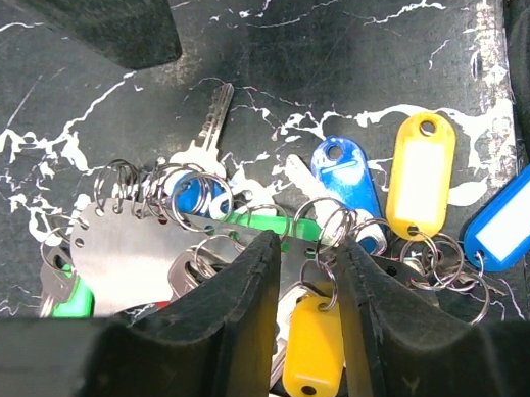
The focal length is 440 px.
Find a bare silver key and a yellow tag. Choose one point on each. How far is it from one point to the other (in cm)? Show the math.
Bare silver key: at (58, 279), depth ≈ 19.7 cm
Yellow tag: at (425, 142), depth ≈ 16.6 cm
Offset across the image ≈ 16.7 cm
Depth offset = 19.7 - 16.6 = 3.1 cm
Distance = √(offset across the image² + depth offset²) = √(16.7² + 3.1²) = 17.0 cm
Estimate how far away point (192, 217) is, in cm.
17.1
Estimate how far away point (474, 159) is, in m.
0.166
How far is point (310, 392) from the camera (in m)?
0.171
